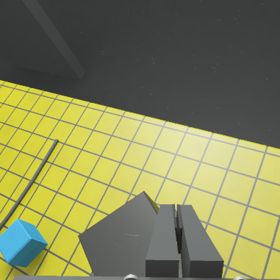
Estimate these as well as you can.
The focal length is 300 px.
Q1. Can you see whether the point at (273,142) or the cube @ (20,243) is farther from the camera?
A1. the point at (273,142)

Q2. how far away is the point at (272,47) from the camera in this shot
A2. 145.8cm

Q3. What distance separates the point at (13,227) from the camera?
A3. 28.3cm

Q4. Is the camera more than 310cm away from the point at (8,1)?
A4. no

